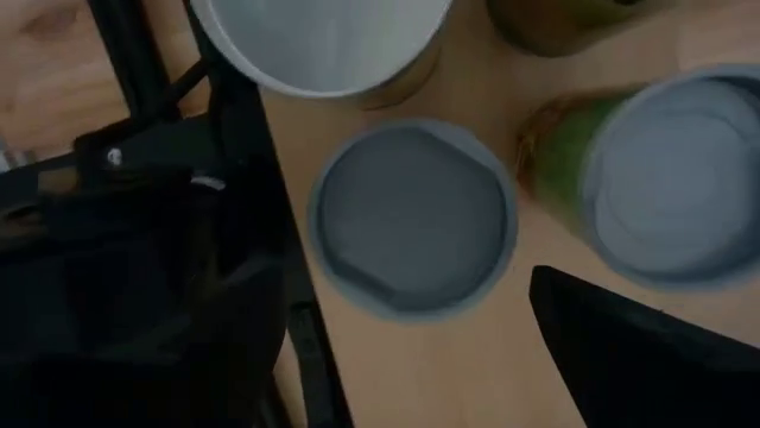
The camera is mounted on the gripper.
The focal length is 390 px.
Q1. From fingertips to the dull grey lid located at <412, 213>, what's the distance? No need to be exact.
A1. Roughly 3cm.

